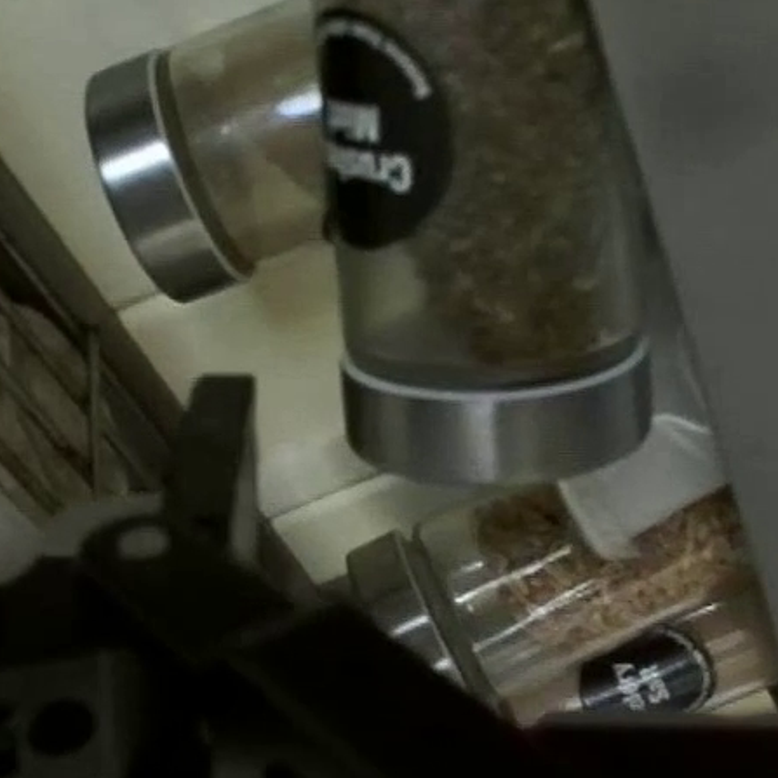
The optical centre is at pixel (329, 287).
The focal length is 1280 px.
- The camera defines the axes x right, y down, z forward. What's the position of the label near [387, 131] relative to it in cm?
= 0.7, -2.0, 16.0
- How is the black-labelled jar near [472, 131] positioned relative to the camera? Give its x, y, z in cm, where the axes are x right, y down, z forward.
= 1.7, -1.9, 15.7
